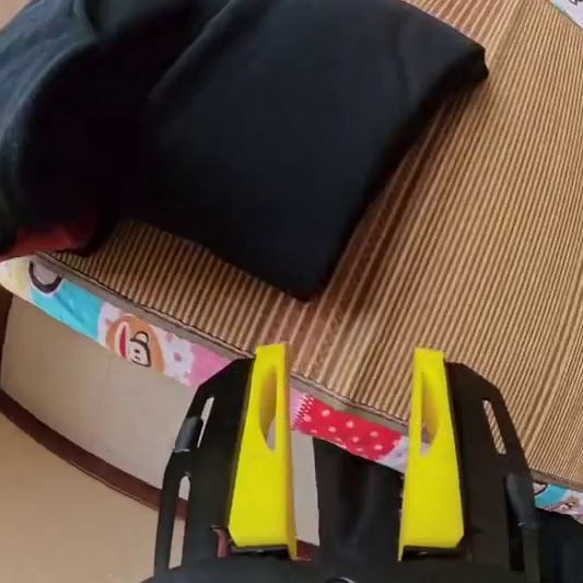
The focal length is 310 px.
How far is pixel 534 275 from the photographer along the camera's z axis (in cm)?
29.8

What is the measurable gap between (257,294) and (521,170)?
0.348 metres

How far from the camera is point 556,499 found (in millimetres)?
280

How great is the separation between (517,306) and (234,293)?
31.5cm

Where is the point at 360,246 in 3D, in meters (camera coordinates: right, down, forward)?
(0.067, -0.046, 0.303)

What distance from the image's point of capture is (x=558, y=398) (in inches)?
11.42

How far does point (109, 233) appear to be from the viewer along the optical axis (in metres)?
0.291

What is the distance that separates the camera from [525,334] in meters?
0.295

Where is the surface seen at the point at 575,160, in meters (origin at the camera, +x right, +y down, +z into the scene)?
(0.387, -0.219, 0.306)

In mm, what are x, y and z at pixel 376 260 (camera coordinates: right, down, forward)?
(84, -32, 303)

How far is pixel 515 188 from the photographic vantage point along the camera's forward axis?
30.3 centimetres

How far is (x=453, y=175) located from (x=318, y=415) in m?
0.300

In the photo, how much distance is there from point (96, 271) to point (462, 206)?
39.1cm

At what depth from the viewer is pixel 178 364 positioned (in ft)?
0.993

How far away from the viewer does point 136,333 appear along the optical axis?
0.299 meters

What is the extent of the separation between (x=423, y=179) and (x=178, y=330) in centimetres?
29.3

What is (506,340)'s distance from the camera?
294 millimetres
